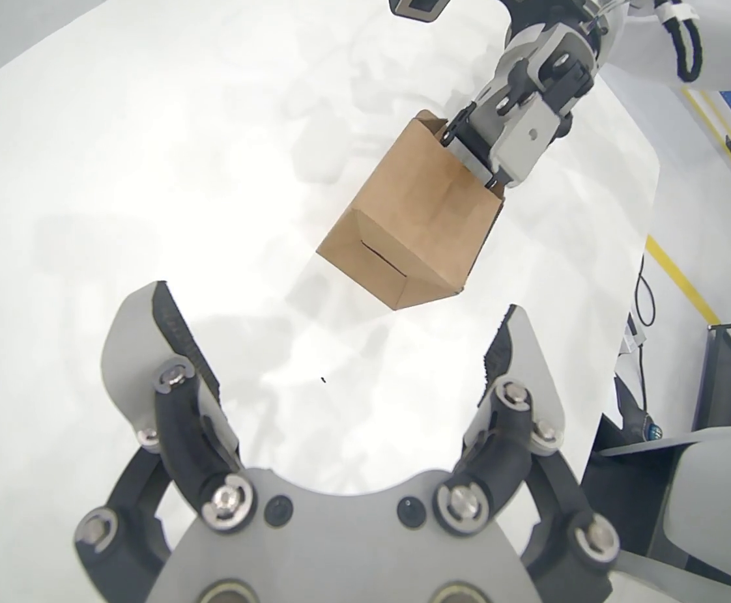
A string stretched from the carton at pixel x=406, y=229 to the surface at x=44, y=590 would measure 28.1 cm.
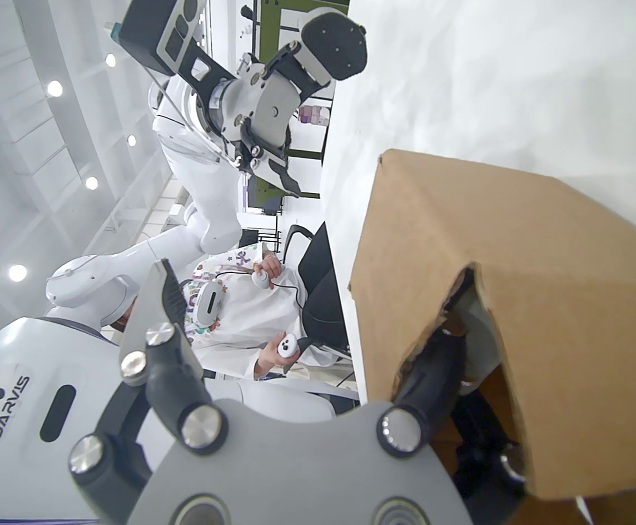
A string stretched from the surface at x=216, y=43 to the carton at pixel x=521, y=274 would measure 657.4 cm.
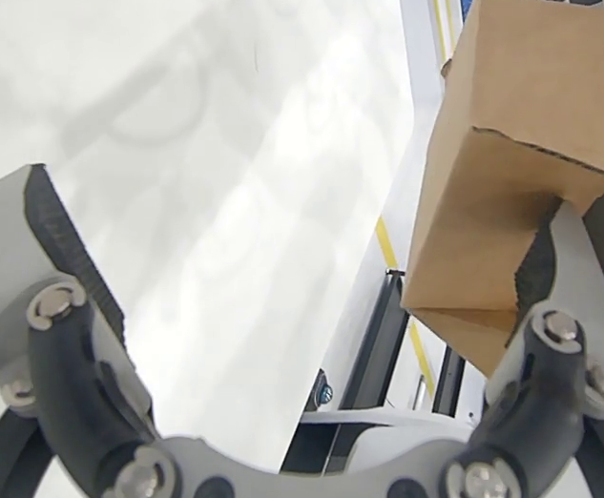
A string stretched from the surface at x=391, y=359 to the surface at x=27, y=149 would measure 238.0 cm.
